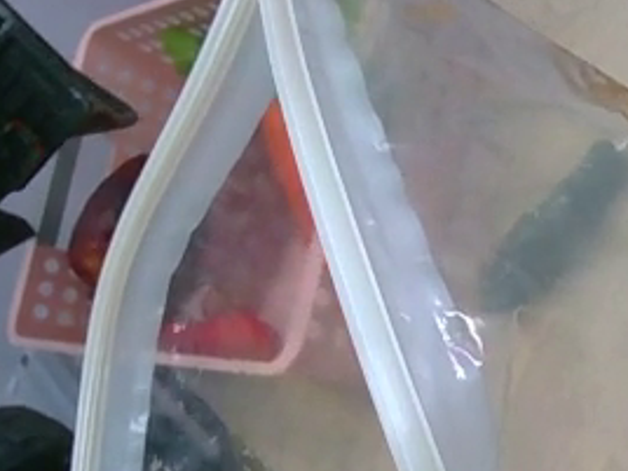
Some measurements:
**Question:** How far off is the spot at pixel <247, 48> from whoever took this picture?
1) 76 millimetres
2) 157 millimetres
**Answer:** 2

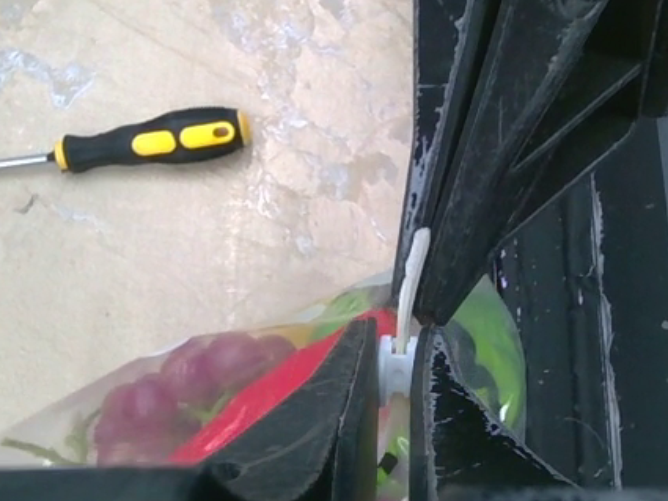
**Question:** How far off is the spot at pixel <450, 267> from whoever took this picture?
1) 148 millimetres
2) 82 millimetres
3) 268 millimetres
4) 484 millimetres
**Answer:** 1

